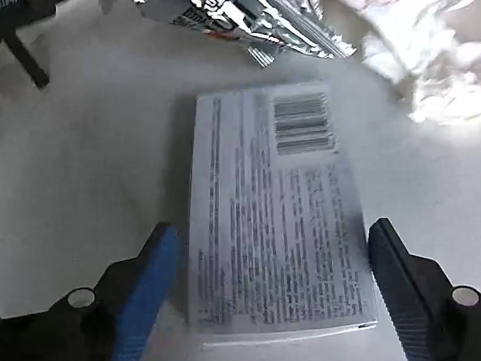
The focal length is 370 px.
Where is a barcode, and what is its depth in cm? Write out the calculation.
Pixel: (302, 122)
Edges: (274, 126), (330, 121)
Apparent span = √((330 - 274)² + (126 - 121)²) = 56 px
Physical span ≈ 2.3 cm
Distance = focal length × physical span / apparent span = 370 × 2.3 / 56 = 15.2 cm
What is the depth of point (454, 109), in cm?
15.2
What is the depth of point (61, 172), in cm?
17.8
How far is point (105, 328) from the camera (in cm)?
6.7
